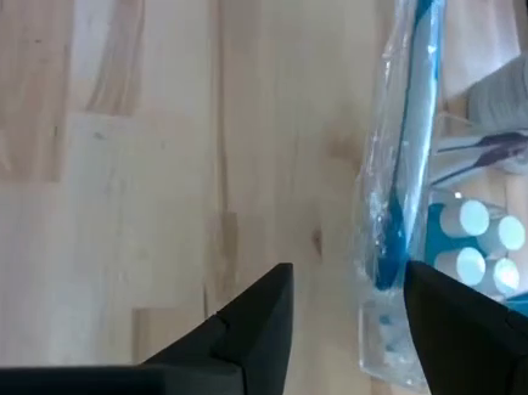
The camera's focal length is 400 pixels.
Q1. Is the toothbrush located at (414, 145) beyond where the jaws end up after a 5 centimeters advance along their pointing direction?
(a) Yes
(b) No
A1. (b)

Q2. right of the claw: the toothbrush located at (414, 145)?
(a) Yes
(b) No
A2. (a)

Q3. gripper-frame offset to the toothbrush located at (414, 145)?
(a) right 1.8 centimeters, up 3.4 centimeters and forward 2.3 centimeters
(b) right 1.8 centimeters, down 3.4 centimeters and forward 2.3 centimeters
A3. (a)

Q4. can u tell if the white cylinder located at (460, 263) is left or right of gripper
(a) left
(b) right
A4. (b)

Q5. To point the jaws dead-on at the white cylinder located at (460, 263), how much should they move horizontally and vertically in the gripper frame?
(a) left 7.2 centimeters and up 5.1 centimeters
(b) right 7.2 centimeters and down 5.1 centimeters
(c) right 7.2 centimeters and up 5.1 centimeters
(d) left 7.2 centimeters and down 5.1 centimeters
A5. (b)

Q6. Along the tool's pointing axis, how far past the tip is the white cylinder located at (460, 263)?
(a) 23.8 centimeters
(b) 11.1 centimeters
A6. (b)

